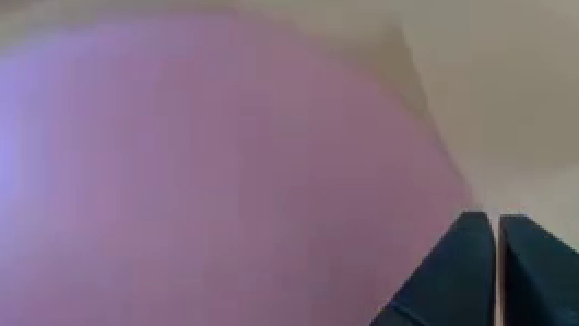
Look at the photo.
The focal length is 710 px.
<question>how much deeper in the frame is the surface at x=479, y=29 than the surface at x=577, y=316
In cm, please. Use a full sentence.</question>
<answer>The depth of the surface at x=479, y=29 minus the depth of the surface at x=577, y=316 comes out to 8.8 centimeters.</answer>
<question>the depth at the surface at x=473, y=3? In cm, please. Use a full sentence.</question>
<answer>Seen from the camera, the surface at x=473, y=3 lies at a depth of 15.6 centimeters.</answer>
<question>Estimate the camera's range to the surface at x=383, y=68. In cm, please. Use a full sentence.</question>
<answer>As far as I can tell, the surface at x=383, y=68 is 16.4 centimeters from the camera.</answer>
<question>i need the depth for the surface at x=553, y=226
In cm, please. Use a full sentence.</question>
<answer>The camera is separated from the surface at x=553, y=226 by 16.2 centimeters.</answer>
<question>I'm checking: the surface at x=317, y=90 further than 11 centimeters from the camera? Answer yes or no.</question>
<answer>yes</answer>
<question>Please tell me the depth of the surface at x=241, y=33 as seen from the camera. In cm, please. Use a full sentence.</question>
<answer>The surface at x=241, y=33 lies at roughly 17.3 centimeters from the camera.</answer>
